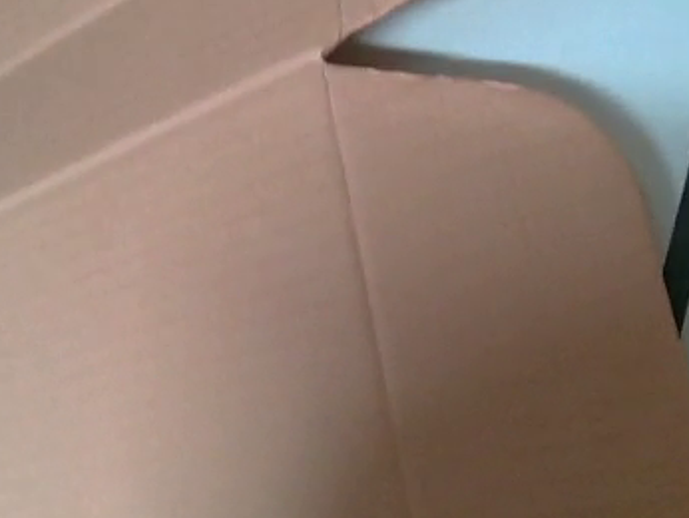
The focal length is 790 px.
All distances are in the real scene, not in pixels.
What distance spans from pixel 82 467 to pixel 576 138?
104 mm

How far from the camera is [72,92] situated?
165mm

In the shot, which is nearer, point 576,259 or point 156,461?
point 576,259

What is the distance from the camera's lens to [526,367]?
0.342 feet

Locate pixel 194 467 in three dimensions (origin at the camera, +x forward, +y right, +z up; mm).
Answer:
(130, -25, -35)

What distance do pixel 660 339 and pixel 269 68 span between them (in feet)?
0.258

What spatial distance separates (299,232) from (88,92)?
0.210 feet

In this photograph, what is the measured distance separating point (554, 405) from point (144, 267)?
0.260ft

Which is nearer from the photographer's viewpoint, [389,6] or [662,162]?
[662,162]

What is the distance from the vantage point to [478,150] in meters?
0.115

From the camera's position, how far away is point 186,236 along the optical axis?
140mm

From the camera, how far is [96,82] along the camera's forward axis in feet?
0.530

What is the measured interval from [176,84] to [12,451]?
80mm

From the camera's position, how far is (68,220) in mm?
158

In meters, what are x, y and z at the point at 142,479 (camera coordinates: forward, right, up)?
(0.136, -0.036, -0.039)

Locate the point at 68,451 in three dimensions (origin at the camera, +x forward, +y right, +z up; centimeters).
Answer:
(14.7, -5.3, -3.7)

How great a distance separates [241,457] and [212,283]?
0.098ft

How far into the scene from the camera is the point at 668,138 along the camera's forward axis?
4.04 inches

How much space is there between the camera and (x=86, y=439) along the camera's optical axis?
145 mm

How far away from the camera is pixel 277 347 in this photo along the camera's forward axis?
0.410ft
